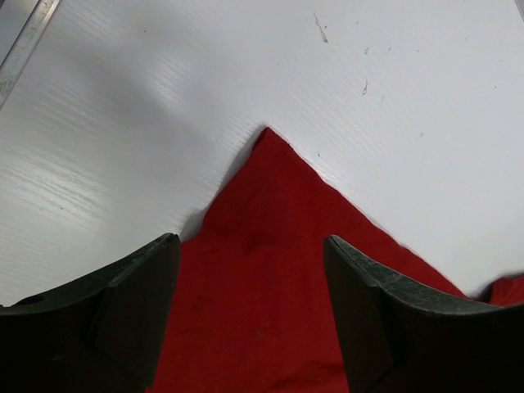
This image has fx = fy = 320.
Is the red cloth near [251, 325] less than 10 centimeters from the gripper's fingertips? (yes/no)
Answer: no
